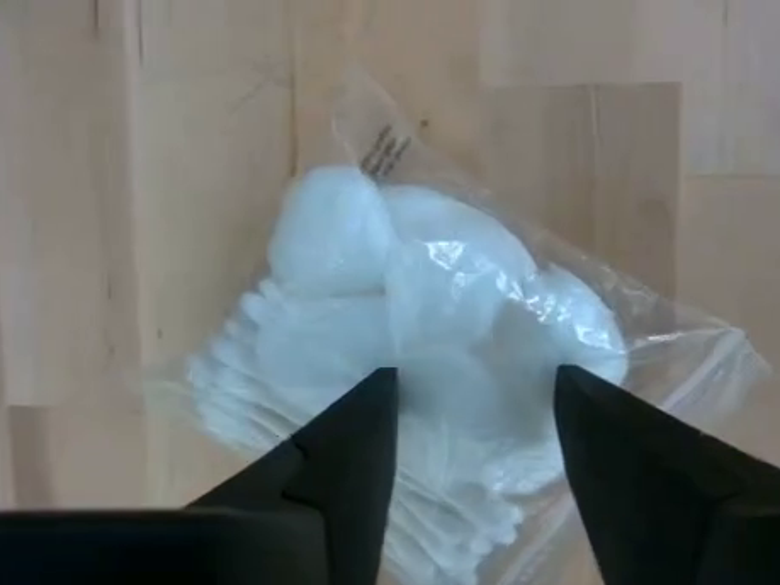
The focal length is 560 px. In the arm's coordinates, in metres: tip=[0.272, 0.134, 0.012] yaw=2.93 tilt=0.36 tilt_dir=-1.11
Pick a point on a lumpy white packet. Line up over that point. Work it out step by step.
Lumpy white packet: at (422, 306)
Going straight down, the gripper lands at: (489, 393)
Offset right in the image ≈ -0.013 m
Offset up in the image ≈ 0.018 m
Image right, in the arm's axes = (cos(yaw), sin(yaw)) = (cos(2.93), sin(2.93)) = (-0.978, 0.210)
Image up, in the arm's axes = (-sin(yaw), cos(yaw)) = (-0.210, -0.978)
Move = offset right × image right + offset up × image up = -0.013 × (-0.978, 0.210) + 0.018 × (-0.210, -0.978) = (0.009, -0.020) m
Goal = tip + move = (0.272, 0.134) + (0.009, -0.020) = (0.281, 0.114) m
Length of the move = √(0.009² + (-0.020)²) = 0.022 m
Lined up already (within 0.02 m)? 0.022 ≥ 0.02, so no
